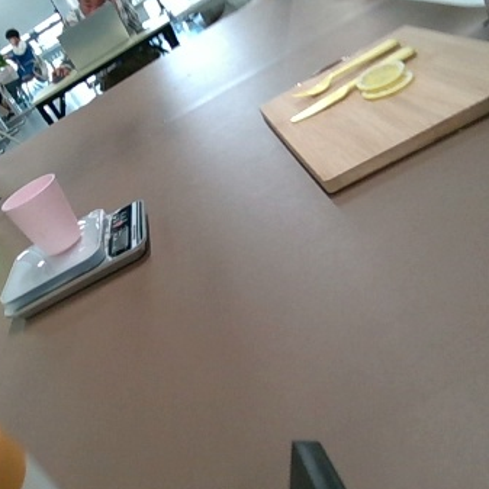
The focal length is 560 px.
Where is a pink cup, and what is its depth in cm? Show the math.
Position in the image: (39, 211)
Opposite edges: (20, 229), (68, 205)
Apparent size = sqrt((68 - 20)**2 + (229 - 205)**2) = 54 px
Physical size ~ 6.5 cm
Depth = focal length * physical size / apparent size = 560 * 6.5 / 54 = 67.4 cm
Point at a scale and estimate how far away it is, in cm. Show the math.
Position in the image: (113, 240)
Opposite edges: (1, 295), (146, 219)
Apparent size = sqrt((146 - 1)**2 + (295 - 219)**2) = 164 px
Physical size ~ 20.4 cm
Depth = focal length * physical size / apparent size = 560 * 20.4 / 164 = 69.7 cm
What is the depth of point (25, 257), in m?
0.770
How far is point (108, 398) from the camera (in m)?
0.477
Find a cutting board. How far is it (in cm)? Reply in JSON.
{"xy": [469, 77], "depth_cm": 57.2}
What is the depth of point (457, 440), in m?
0.289
